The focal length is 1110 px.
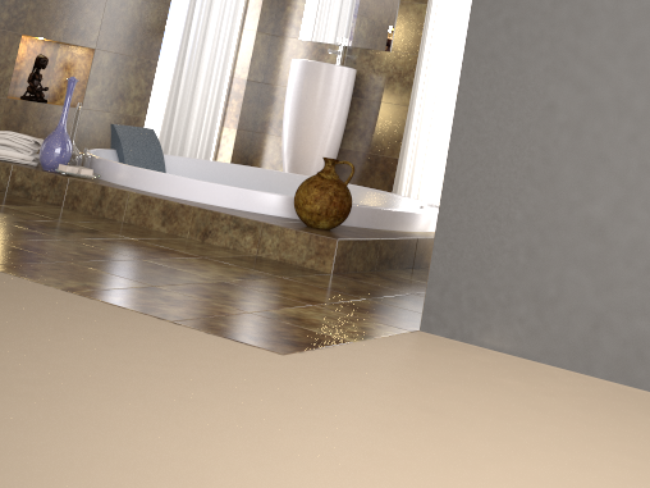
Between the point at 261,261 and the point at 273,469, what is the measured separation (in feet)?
7.72

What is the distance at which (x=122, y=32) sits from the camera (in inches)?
272

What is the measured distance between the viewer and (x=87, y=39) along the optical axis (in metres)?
6.67

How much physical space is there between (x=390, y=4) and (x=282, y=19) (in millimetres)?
919

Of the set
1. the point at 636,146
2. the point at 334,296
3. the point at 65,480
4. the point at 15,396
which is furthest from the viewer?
the point at 334,296

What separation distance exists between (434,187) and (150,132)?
2168mm

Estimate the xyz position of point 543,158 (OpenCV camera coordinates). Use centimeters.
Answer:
(62, -23, 320)

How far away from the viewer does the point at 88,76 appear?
266 inches

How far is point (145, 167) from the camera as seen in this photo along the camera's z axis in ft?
19.7

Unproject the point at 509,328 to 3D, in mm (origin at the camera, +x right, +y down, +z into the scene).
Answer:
(517, 228, 3266)

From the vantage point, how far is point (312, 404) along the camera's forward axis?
2.39 metres

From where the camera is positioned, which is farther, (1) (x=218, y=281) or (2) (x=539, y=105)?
(1) (x=218, y=281)

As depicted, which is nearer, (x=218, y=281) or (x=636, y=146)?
(x=636, y=146)

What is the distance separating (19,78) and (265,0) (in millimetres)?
2071

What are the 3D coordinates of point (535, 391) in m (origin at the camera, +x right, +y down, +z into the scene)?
(0.51, 0.34, 2.85)

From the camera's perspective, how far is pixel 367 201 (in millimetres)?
6246

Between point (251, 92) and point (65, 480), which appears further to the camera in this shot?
point (251, 92)

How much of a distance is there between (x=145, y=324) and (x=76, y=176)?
7.24ft

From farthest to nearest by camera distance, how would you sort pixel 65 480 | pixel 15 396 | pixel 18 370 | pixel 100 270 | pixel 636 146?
pixel 100 270 → pixel 636 146 → pixel 18 370 → pixel 15 396 → pixel 65 480

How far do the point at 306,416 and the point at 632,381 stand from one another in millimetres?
1163

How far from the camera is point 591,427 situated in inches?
102

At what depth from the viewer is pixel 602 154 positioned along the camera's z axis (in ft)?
10.2

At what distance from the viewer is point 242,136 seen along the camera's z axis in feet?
27.0
